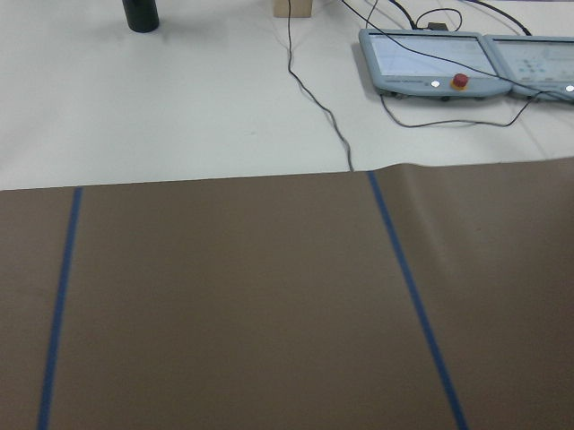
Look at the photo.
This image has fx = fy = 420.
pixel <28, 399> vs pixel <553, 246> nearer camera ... pixel <28, 399>
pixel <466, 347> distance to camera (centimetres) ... 46.0
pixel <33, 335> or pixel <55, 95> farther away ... pixel <55, 95>
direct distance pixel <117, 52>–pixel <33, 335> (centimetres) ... 67.5
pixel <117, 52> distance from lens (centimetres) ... 90.0
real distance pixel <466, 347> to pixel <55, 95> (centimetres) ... 82.8
